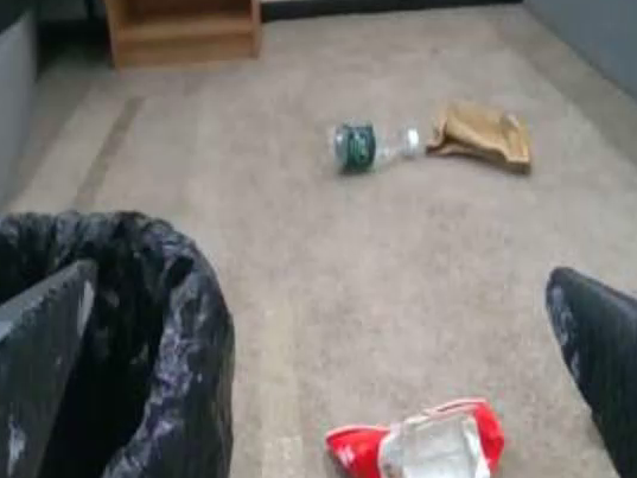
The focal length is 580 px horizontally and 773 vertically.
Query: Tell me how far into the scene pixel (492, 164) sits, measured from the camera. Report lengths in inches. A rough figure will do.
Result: 41
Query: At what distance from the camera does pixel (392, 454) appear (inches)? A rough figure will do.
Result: 20
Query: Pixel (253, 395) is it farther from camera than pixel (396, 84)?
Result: no
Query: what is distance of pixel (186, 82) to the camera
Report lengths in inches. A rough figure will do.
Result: 56
